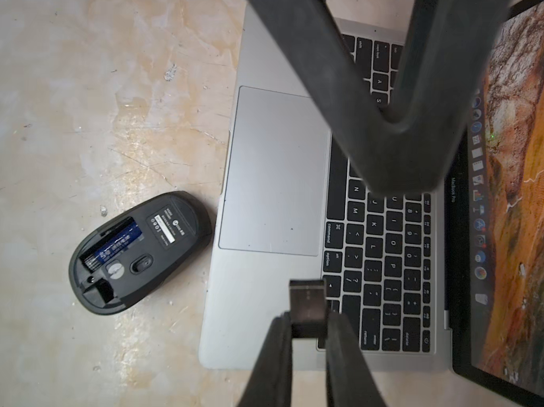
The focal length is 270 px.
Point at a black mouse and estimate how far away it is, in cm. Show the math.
Position in the image: (142, 251)
Edges: (115, 217), (163, 282)
Apparent span = sqrt((163 - 115)^2 + (282 - 217)^2) = 81 px
Actual span ≈ 5.7 cm
Depth = focal length * actual span / apparent span = 270 * 5.7 / 81 = 19.0 cm
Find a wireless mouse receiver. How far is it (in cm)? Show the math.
Position in the image: (306, 294)
Edges: (308, 279), (309, 339)
Apparent span = sqrt((309 - 308)^2 + (339 - 279)^2) = 60 px
Actual span ≈ 1.9 cm
Depth = focal length * actual span / apparent span = 270 * 1.9 / 60 = 8.6 cm
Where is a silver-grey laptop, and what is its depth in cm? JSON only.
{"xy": [273, 166], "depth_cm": 23.6}
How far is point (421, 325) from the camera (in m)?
0.232
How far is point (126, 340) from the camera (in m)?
0.206
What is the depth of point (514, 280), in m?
0.201
